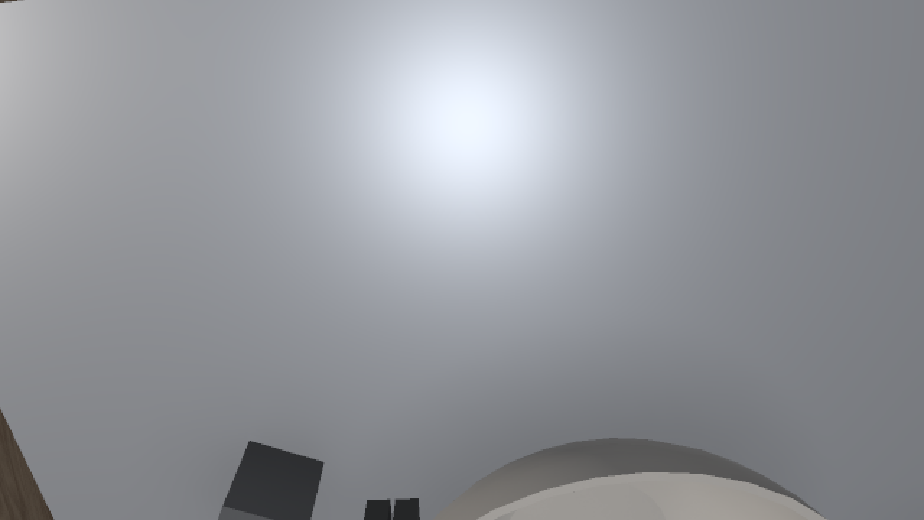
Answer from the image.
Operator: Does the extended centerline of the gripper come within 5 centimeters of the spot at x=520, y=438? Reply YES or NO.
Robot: NO
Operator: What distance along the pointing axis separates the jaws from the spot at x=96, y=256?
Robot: Around 8.8 centimeters
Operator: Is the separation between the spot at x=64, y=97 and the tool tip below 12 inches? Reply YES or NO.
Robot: YES
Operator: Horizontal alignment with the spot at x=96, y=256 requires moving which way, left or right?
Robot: Left
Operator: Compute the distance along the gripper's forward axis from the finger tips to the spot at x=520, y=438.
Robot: Around 9.1 centimeters
